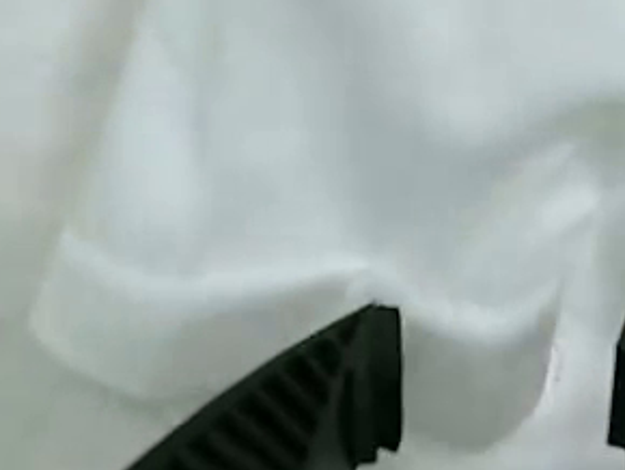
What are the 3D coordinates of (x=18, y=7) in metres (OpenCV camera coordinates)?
(-0.043, -0.034, 0.151)

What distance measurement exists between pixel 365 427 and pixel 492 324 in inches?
1.24

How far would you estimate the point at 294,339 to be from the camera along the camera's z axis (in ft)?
0.509

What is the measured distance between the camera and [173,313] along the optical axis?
6.16 inches

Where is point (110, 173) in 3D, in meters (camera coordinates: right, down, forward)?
(-0.030, -0.009, 0.152)

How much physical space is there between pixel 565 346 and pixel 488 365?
0.012 meters

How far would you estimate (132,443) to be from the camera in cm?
17.6

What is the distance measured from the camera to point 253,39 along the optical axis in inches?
5.59

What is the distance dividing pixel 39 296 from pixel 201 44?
53 millimetres

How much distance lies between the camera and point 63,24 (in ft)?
0.492

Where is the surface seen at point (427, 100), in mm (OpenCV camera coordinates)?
(17, -19, 139)

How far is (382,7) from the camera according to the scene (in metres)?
0.136

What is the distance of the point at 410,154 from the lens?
0.143 metres

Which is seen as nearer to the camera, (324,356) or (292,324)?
(324,356)

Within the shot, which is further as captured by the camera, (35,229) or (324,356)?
(35,229)

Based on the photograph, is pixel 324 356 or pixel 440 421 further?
pixel 440 421

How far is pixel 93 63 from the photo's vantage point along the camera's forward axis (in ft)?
0.495

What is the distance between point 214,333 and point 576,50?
0.070 m

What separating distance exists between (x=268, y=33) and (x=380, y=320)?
44mm

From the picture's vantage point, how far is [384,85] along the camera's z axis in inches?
5.50
